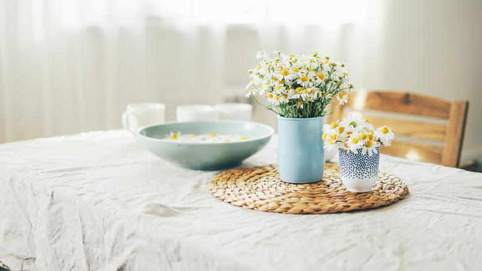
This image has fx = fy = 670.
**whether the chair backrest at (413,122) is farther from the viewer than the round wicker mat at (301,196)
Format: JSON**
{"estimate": true}

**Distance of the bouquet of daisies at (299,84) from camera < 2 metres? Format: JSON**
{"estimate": true}

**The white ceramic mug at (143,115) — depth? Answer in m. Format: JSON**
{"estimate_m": 1.59}

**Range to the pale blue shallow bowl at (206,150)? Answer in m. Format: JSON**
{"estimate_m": 1.36}

